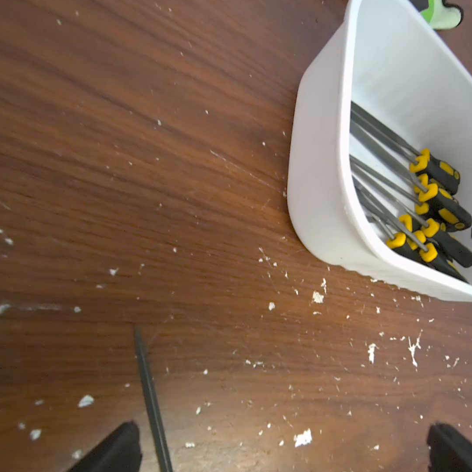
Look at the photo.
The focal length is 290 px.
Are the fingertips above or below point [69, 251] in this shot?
below

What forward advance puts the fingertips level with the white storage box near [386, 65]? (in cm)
19.8

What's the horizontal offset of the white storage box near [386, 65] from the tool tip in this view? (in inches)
3.1 to the right

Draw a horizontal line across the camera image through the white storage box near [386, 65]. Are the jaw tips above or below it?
below

